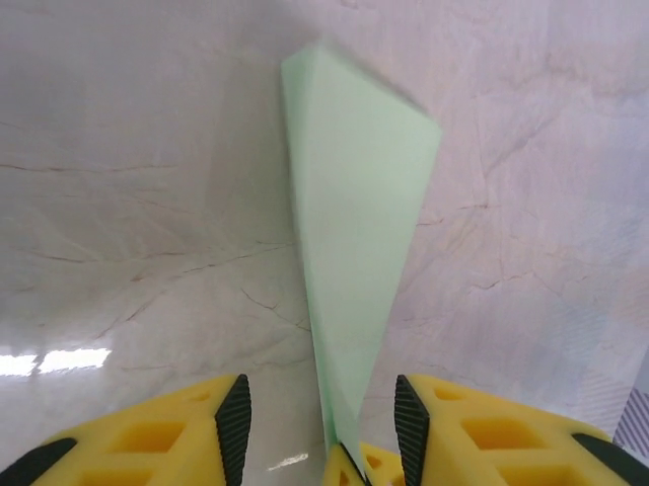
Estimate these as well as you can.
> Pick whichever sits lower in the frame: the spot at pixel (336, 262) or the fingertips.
the fingertips
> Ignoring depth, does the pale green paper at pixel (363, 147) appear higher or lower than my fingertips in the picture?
higher
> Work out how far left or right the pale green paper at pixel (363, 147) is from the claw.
right: 1.6 centimetres
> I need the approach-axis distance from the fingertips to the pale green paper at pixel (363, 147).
8.4 centimetres
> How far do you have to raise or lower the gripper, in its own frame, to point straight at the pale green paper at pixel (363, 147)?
up: 3.9 centimetres
